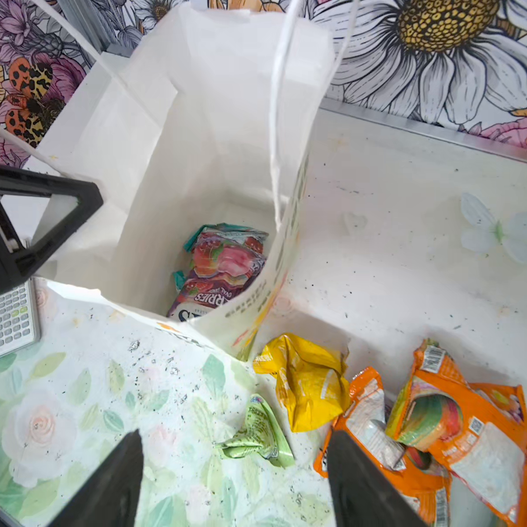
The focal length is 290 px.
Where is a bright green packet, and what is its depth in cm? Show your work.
Pixel: (262, 440)
Edge pixels: (243, 427), (294, 462)
Size in the image = √((294 − 243)² + (462 − 427)²) = 62 px
Physical size ≈ 7.5 cm
Distance = focal length × physical size / size in the image = 290 × 7.5 / 62 = 35.1 cm
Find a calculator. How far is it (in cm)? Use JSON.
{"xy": [10, 313], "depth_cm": 45.0}
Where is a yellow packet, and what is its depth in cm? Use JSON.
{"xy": [306, 368], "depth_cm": 31.6}
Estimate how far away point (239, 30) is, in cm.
21.6
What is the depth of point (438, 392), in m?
0.294
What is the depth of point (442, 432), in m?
0.279
